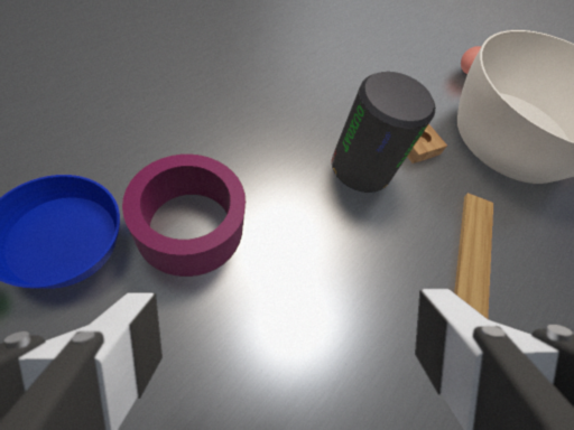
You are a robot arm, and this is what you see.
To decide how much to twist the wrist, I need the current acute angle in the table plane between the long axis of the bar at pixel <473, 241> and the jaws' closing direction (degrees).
69 degrees
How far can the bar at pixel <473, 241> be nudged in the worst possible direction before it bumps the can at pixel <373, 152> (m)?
0.090 metres
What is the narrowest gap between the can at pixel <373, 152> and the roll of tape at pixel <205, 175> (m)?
0.118 metres
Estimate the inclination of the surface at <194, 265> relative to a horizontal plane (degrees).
90 degrees
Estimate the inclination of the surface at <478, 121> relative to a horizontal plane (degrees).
75 degrees
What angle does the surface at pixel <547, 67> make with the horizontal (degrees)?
77 degrees
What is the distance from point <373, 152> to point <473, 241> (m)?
0.152 metres
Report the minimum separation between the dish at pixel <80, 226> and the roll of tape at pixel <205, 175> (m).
0.006 metres
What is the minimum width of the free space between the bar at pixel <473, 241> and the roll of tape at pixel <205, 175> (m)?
0.215 metres
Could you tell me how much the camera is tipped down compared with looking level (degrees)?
58 degrees
